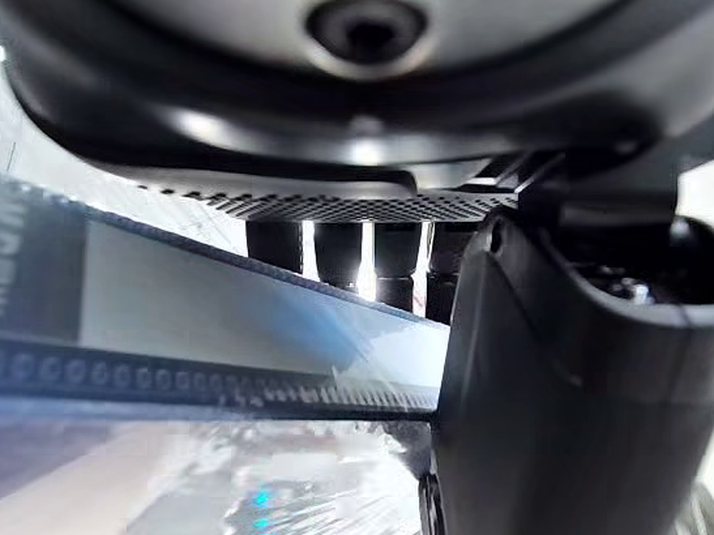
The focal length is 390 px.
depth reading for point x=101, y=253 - 6.2 cm.
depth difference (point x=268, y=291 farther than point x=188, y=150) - 2.7 cm.
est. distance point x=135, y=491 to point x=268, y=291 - 4.0 cm.
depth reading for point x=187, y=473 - 6.0 cm.
